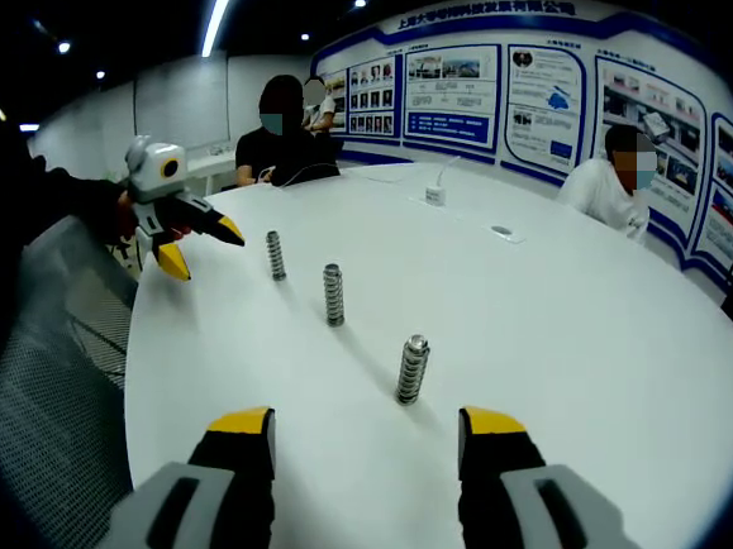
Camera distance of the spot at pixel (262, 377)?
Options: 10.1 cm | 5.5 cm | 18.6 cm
18.6 cm
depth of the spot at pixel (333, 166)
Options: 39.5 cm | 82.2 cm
82.2 cm
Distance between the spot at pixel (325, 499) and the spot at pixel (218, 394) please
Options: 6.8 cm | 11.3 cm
11.3 cm
